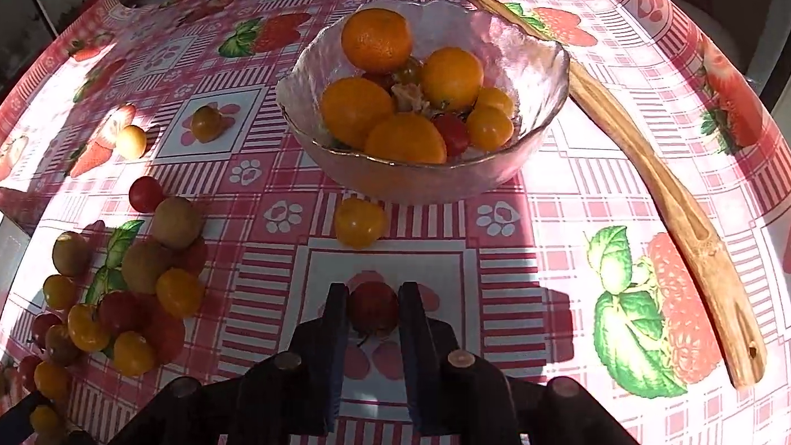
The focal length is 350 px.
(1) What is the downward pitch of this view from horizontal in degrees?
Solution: 58
